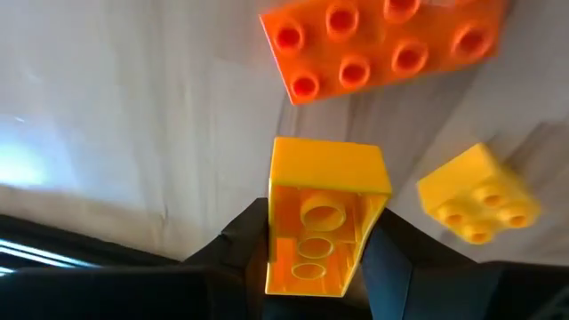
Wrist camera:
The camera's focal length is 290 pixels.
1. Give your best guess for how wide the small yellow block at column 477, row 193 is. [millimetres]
~34 millimetres
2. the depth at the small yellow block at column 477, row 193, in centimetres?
~10.9 centimetres
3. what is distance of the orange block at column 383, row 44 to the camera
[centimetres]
~8.1 centimetres
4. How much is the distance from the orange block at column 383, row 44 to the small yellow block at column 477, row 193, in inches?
~2.8 inches
